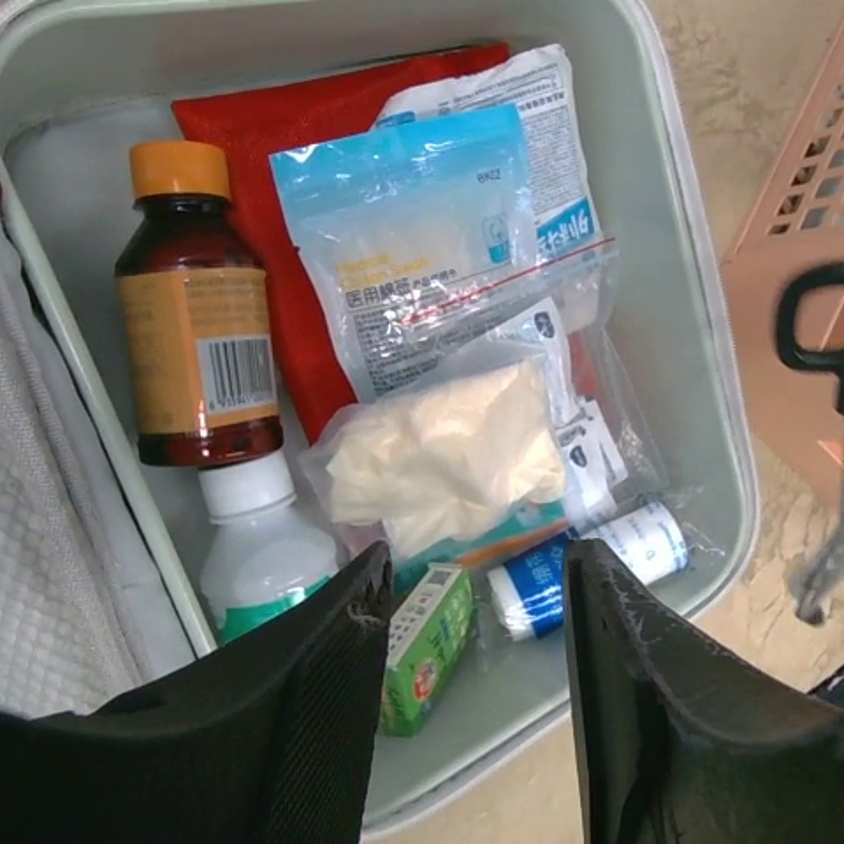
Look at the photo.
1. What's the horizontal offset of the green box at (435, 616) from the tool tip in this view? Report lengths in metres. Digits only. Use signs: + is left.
+0.028
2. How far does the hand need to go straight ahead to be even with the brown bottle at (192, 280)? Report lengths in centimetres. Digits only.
10.2
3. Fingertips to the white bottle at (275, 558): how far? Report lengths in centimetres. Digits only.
12.7
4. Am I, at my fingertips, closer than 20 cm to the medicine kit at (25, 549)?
Yes
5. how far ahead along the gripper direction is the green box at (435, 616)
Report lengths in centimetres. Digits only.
5.6
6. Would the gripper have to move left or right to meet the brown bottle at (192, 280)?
left
